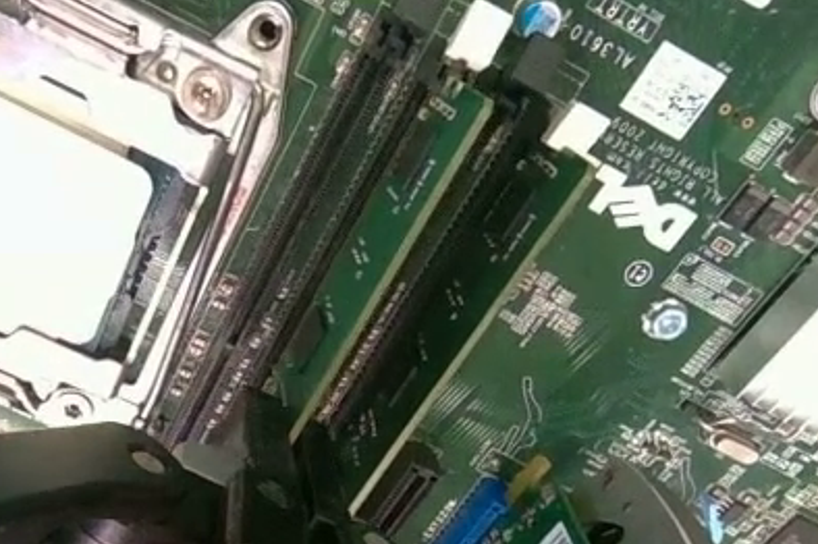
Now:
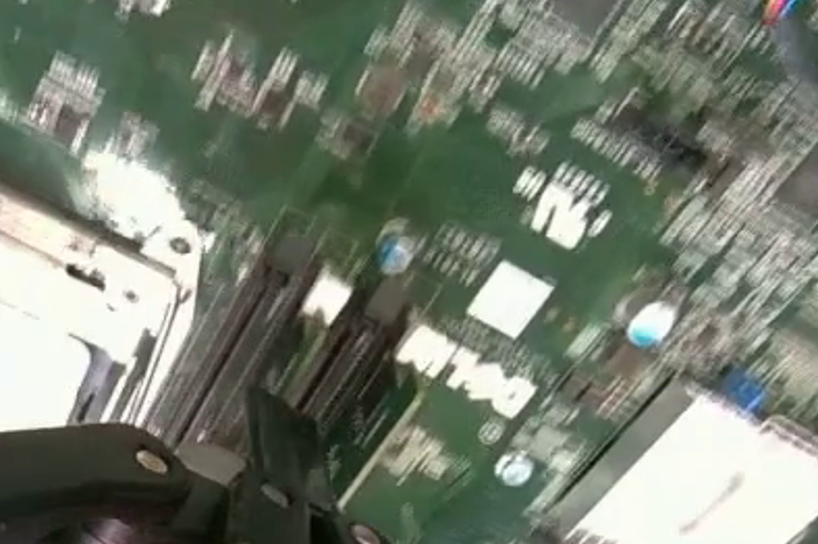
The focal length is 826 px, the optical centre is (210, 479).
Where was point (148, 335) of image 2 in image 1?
[225, 153]
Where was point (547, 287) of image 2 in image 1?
[719, 76]
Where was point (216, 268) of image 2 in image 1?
[310, 61]
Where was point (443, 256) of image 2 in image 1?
[593, 33]
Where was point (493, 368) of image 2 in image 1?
[644, 190]
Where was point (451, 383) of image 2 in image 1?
[595, 205]
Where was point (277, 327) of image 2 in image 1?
[382, 138]
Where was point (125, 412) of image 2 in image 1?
[193, 260]
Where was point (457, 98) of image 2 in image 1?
out of view
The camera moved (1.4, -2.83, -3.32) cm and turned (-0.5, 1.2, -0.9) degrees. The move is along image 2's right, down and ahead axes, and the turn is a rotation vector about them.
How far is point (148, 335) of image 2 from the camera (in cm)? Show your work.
Match in image 1: (225, 153)
Lens distortion: small
Corrected for the turn = (225, 153) rotated by (0.5, -1.2, 0.9) degrees = (213, 145)
Shift in y = 145 - 335 = -190 px
Pixels from centre = 145 - 479 = -334 px
Depth = (focal length × move down - pixels from centre × move ahead) / shift = (826 × (-2.83) - (-334) × (-3.32)) / (-190) = (-2337.58 - 1108.88) / (-190) = -3446.46 / (-190) = 18.1 cm
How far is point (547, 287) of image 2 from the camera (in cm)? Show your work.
Match in image 1: (719, 76)
Lens distortion: small
Corrected for the turn = (719, 76) rotated by (0.5, -1.2, 0.9) degrees = (704, 80)
Shift in y = 80 - 287 = -207 px
Pixels from centre = 80 - 479 = -399 px
Depth = (focal length × move down - pixels from centre × move ahead) / shift = (826 × (-2.83) - (-399) × (-3.32)) / (-207) = (-2337.58 - 1324.68) / (-207) = -3662.26 / (-207) = 17.7 cm
